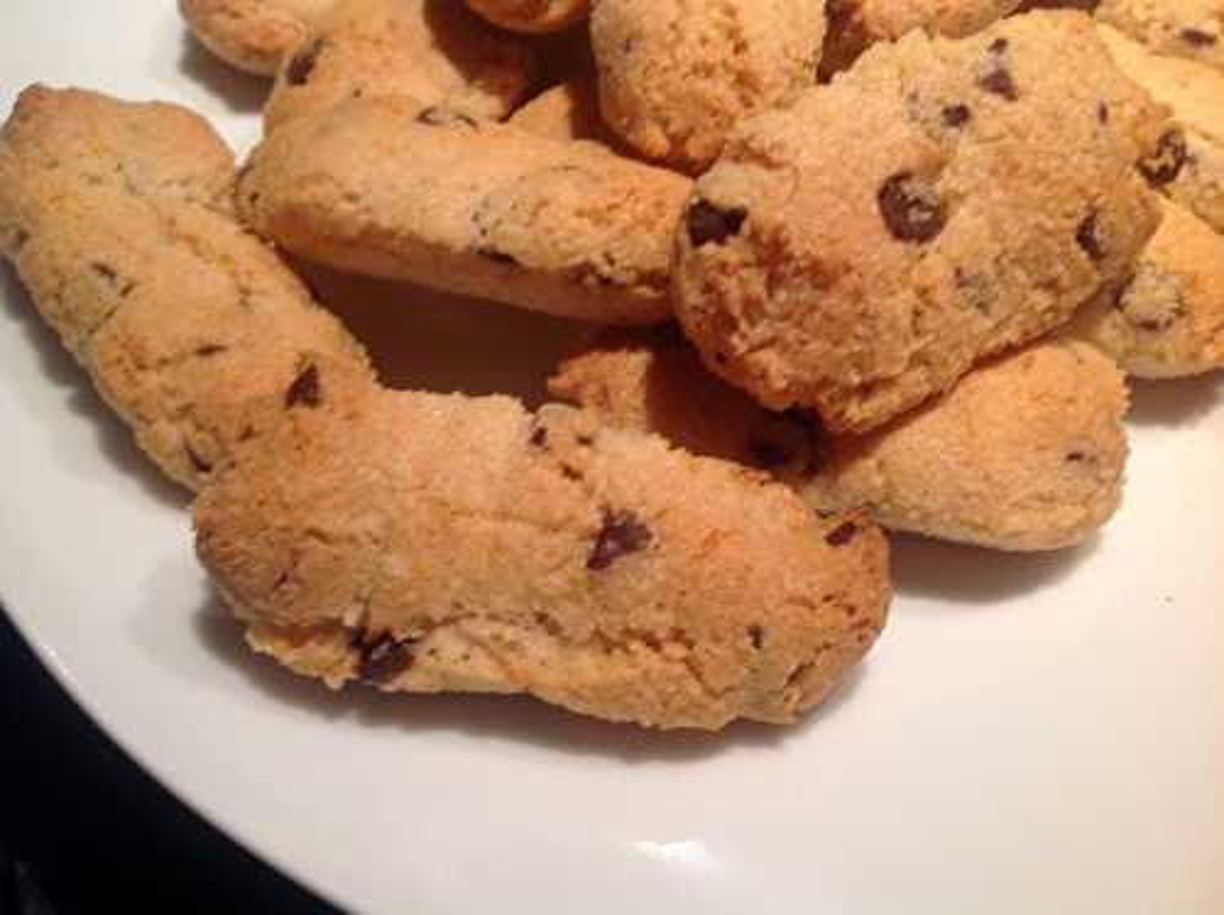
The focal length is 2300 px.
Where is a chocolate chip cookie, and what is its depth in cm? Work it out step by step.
Position in the image: (919, 218)
Edges: (698, 341), (1144, 96)
Size in the image = √((1144 - 698)² + (341 - 96)²) = 509 px
Real size ≈ 6.3 cm
Depth = focal length × real size / size in the image = 2300 × 6.3 / 509 = 28.5 cm
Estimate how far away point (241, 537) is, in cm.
27.4
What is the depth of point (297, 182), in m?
0.29
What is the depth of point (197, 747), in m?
0.28
